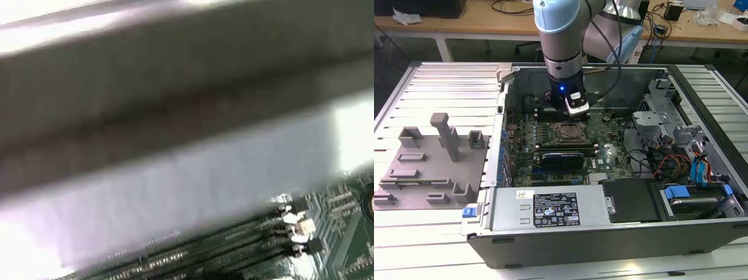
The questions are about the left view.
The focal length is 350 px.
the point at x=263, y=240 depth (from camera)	18 cm
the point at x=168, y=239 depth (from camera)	17 cm
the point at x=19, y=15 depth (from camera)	21 cm
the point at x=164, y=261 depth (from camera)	17 cm
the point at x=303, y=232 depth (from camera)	16 cm
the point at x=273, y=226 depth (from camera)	18 cm
